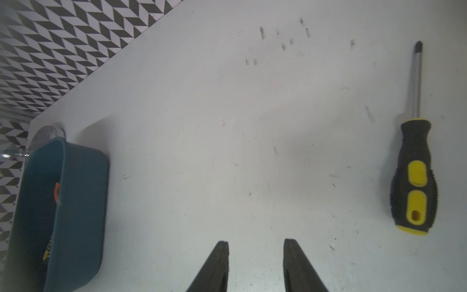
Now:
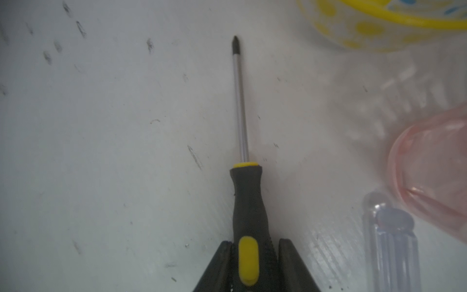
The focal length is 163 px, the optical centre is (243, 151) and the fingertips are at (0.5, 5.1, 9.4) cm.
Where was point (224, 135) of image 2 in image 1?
[397, 103]
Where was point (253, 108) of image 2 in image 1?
[426, 89]
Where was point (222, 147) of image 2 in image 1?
[393, 111]
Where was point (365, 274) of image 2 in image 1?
out of view
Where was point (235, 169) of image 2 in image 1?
[408, 122]
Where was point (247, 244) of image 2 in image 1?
[416, 165]
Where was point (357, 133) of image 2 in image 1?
out of view
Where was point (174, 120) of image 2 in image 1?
[359, 89]
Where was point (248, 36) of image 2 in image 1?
[431, 40]
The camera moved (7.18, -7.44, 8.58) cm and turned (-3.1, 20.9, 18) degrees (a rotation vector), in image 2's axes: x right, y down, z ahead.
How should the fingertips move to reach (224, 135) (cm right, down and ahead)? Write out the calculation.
In image 1: (397, 103)
Lens distortion: small
With the camera's turn undone = (397, 103) rotated by (3.1, -20.9, -18) degrees = (295, 75)
Shift in x = 295 − 224 = 71 px
Pixels from centre = 295 − 243 = 52 px
Depth = (focal length × move right − pixels from centre × move ahead) / shift = (163 × 7.18 − 52 × 8.58) / 71 = (1170.34 − 446.16) / 71 = 724.18 / 71 = 10.2 cm
Right of the camera = (x − centre x) × depth / focal length = (224 − 243) × 10.2 / 163 = -1.2 cm
Down from the camera = (y − centre y) × depth / focal length = (135 − 151) × 10.2 / 163 = -1.0 cm
Offset = (right, down, depth) − fingertips = (-1.2, -1.0, 10.2) − (0.5, 5.1, 9.4) = (-1.7, -6.1, 0.8) cm
If I closed now, would that point be between the fingertips? no
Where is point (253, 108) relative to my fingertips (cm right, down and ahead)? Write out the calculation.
In image 1: (426, 89)
Lens distortion: small
With the camera's turn undone = (426, 89) rotated by (3.1, -20.9, -18) degrees = (310, 61)
Shift in x = 310 − 253 = 57 px
Pixels from centre = 310 − 243 = 67 px
Depth = (focal length × move right − pixels from centre × move ahead) / shift = (163 × 7.18 − 67 × 8.58) / 57 = (1170.34 − 574.86) / 57 = 595.48 / 57 = 10.4 cm
Right of the camera = (x − centre x) × depth / focal length = (253 − 243) × 10.4 / 163 = 0.6 cm
Down from the camera = (y − centre y) × depth / focal length = (108 − 151) × 10.4 / 163 = -2.7 cm
Offset = (right, down, depth) − fingertips = (0.6, -2.7, 10.4) − (0.5, 5.1, 9.4) = (0.1, -7.8, 1.0) cm
If I closed now, would that point be between the fingertips? no
